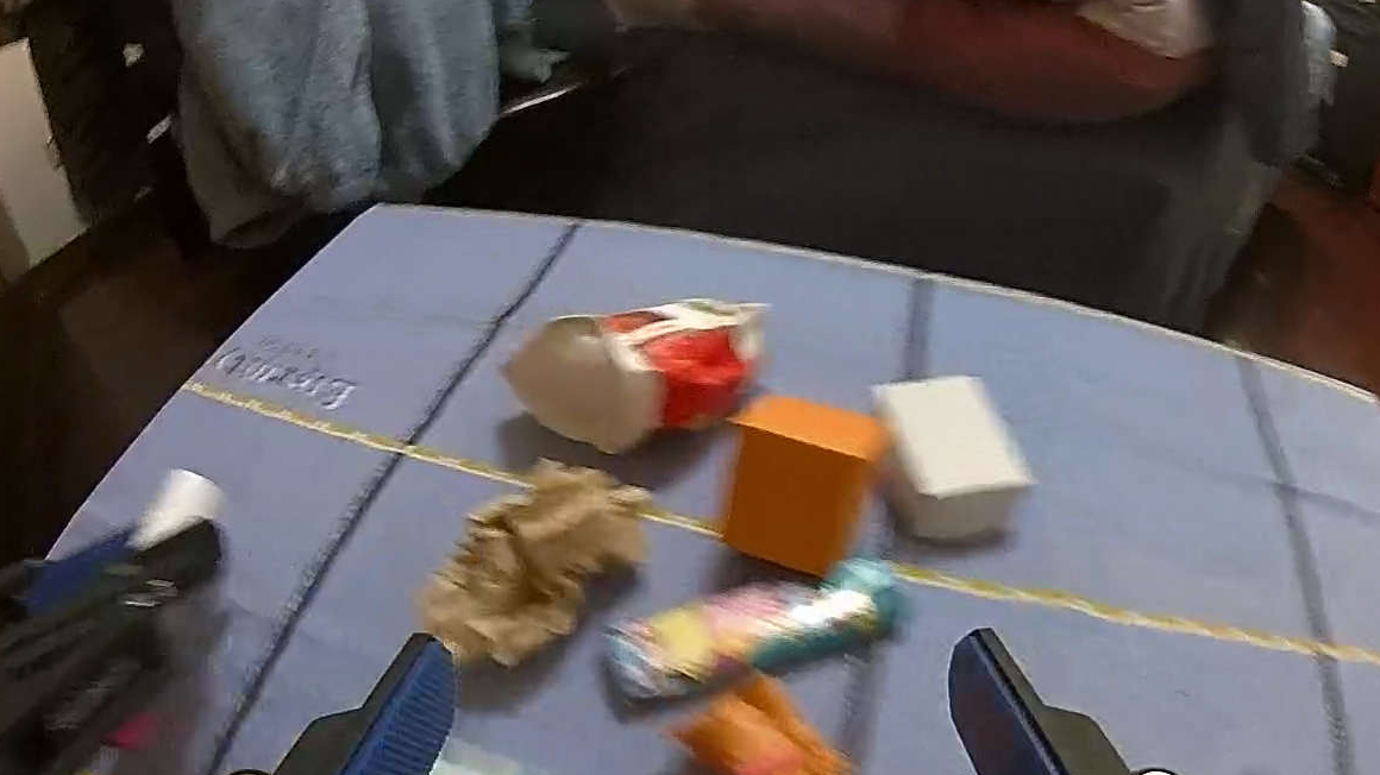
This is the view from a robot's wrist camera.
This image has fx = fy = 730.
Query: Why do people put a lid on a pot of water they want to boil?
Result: To trap heat so it boils faster.
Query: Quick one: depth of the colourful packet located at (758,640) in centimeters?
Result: 17.9
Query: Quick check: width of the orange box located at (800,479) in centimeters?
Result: 3.6
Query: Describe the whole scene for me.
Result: A gripper with blue-lined fingers reaches over a bluish-purple surface marked with dark and yellow lines. Several bits of packaging and other items lie scattered on it, some of them blurred by motion. Behind the table it is dark, with a pale blue-grey fabric hanging at the upper left.
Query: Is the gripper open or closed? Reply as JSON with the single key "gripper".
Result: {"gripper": "open"}
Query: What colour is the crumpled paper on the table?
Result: The crumpled paper is brown.
